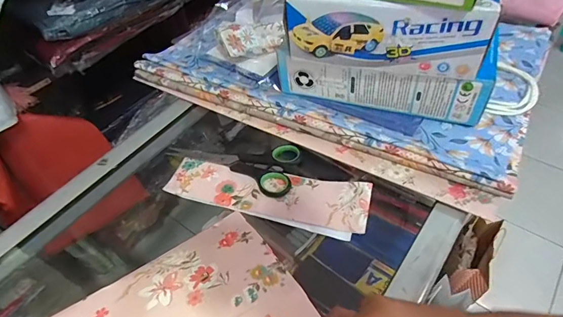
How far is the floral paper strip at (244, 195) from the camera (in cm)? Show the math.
Endpoints: (164, 186), (369, 214)
Physical span ≈ 22.0 cm
Apparent span = √((369 - 164)² + (214 - 186)²) = 207 px
Focal length ≈ 370 px
Depth = focal length · physical span / apparent span = 370 · 22.0 / 207 = 39.3 cm
